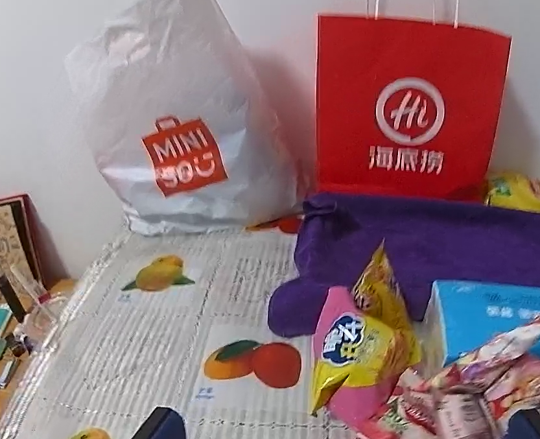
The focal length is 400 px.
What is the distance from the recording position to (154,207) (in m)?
0.510

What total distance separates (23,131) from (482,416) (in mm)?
818

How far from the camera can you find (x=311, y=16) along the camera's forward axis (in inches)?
20.28

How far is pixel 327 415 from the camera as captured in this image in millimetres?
267

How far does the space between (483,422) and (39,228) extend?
846 millimetres

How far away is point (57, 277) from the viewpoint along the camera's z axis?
0.811 metres

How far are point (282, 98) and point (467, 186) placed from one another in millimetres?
292

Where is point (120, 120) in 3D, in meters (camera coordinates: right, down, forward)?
(-0.185, -0.126, 0.456)

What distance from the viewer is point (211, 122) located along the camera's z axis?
0.447m

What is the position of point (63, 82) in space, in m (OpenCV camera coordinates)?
(-0.361, -0.249, 0.594)

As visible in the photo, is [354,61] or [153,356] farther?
[354,61]

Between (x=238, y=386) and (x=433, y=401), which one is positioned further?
(x=238, y=386)

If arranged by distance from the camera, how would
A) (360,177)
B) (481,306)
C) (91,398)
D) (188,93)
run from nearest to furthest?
(481,306), (91,398), (188,93), (360,177)

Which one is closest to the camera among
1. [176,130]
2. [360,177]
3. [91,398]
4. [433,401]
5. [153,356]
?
[433,401]

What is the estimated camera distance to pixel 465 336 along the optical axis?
9.89 inches

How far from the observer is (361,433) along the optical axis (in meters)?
0.224

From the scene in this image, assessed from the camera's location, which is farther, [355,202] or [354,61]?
[355,202]

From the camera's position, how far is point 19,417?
27.6 centimetres

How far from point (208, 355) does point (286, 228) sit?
227 mm

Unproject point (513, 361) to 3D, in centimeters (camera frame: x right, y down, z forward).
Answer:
(14.6, 8.2, 19.7)

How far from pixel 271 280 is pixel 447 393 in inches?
9.22

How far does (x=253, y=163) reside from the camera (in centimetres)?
48.0

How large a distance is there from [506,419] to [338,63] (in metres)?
0.406
